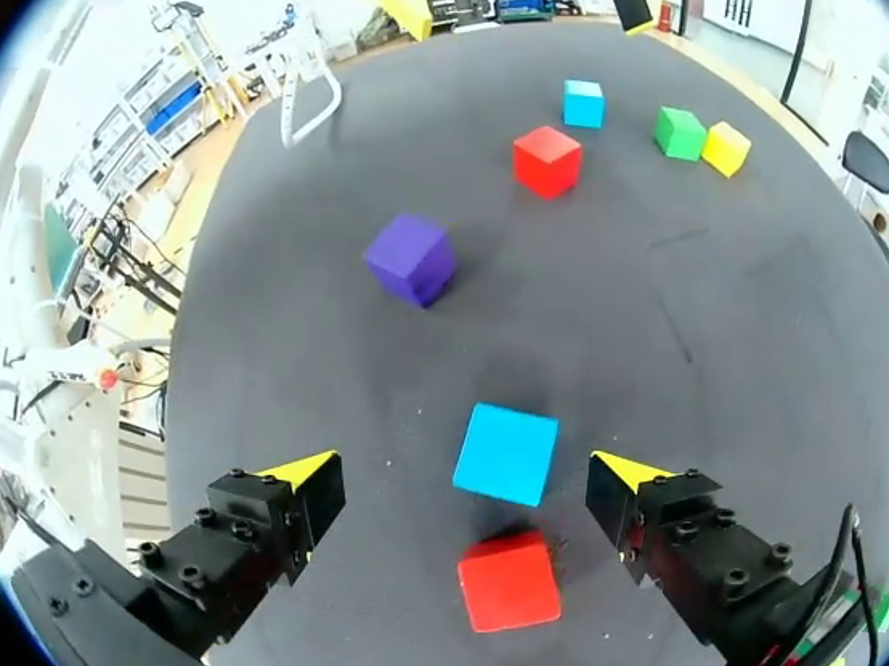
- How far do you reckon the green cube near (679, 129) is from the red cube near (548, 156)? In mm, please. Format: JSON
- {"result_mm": 116}
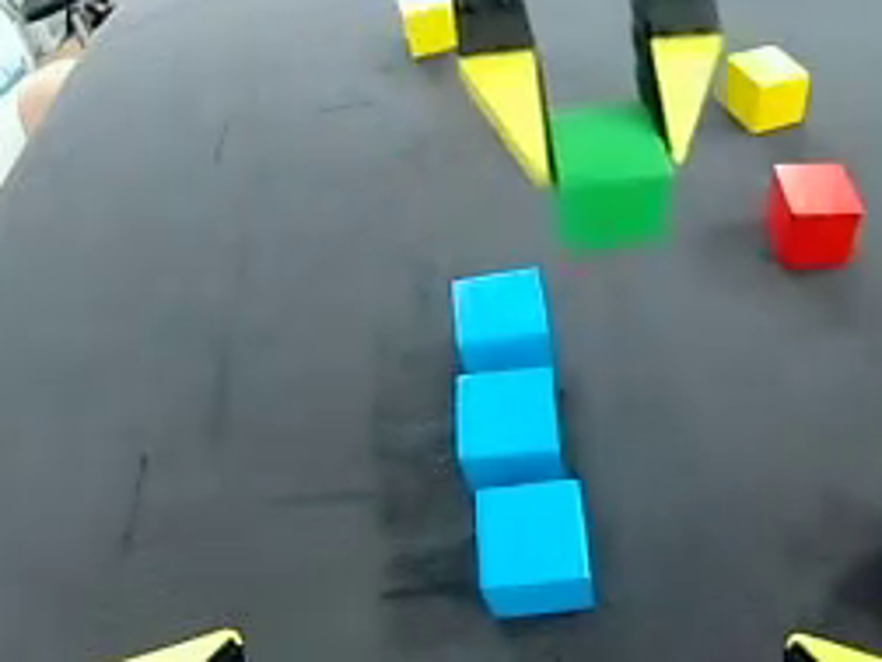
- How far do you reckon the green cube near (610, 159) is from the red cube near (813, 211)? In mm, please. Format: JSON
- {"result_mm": 111}
